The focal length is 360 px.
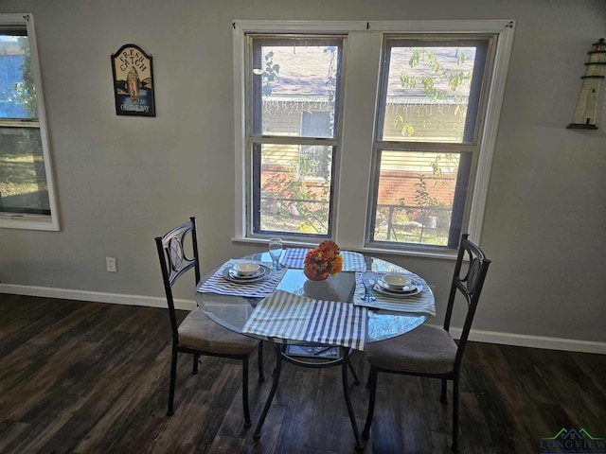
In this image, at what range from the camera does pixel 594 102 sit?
1.98 metres

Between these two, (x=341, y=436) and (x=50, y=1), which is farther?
(x=50, y=1)

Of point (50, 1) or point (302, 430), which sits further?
point (50, 1)

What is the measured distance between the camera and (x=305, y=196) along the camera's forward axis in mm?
2520

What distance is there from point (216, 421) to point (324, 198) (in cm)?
149

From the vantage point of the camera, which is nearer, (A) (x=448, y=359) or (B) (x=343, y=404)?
(A) (x=448, y=359)

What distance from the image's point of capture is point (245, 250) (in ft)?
8.49

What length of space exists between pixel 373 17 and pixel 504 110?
944mm

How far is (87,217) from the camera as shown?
8.89 feet

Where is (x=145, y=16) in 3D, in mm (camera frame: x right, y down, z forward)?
(-1003, -1340, 2277)

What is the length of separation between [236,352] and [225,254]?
3.56ft

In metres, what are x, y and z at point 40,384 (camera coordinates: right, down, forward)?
(-1.42, 0.85, 1.93)

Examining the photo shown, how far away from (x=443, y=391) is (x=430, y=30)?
6.63 ft

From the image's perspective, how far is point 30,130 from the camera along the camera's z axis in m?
2.66

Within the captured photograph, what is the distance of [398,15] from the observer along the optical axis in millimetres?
2086

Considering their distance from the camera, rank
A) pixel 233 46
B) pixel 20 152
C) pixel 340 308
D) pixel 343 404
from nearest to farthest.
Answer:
pixel 340 308 → pixel 343 404 → pixel 233 46 → pixel 20 152

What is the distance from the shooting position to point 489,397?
6.41 feet

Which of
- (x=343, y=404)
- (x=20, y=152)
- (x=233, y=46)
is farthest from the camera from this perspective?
(x=20, y=152)

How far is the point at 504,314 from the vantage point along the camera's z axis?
2426 millimetres

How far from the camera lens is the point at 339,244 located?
2482 mm

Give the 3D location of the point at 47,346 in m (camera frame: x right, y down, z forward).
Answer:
(-1.62, 0.76, 2.27)

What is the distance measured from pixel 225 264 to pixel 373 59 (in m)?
1.49

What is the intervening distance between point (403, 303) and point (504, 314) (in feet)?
4.33
